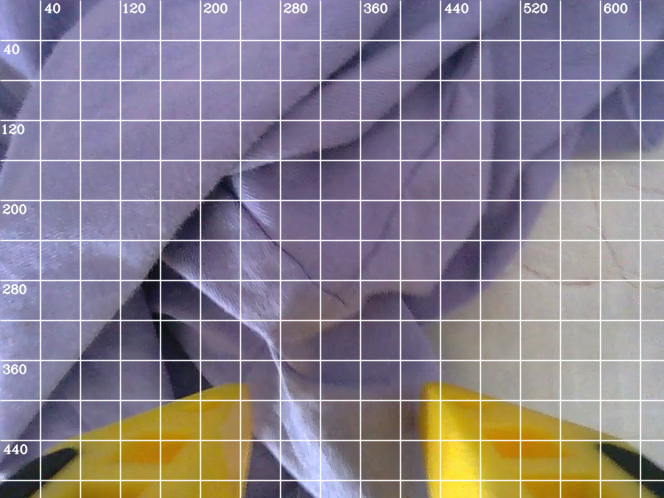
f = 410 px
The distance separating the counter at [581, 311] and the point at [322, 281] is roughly 9 cm.
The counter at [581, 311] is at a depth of 12 cm.
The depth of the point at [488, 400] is 8 cm.
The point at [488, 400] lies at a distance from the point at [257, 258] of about 5 cm.
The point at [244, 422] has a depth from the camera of 8 cm.
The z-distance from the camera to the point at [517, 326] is 13 cm.
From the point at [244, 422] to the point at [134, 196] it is 5 cm.
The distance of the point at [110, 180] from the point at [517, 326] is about 12 cm.
